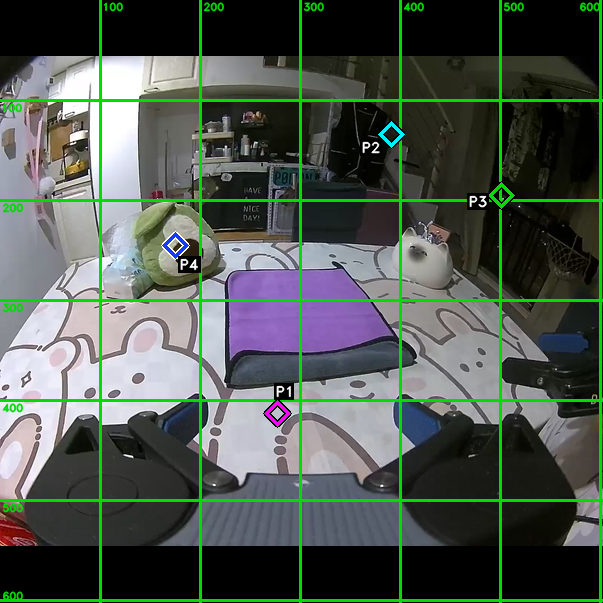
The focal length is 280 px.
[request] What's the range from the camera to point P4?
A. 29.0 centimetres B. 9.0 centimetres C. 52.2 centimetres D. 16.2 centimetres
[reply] C
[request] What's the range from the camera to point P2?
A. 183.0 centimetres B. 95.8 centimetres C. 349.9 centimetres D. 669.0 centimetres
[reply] A
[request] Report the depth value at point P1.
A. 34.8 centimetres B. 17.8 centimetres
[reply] A
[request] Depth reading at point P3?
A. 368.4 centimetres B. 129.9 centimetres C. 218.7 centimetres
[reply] C
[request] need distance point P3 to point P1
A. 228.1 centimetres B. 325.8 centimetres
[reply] B
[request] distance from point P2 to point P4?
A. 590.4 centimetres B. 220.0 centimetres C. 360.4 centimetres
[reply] B
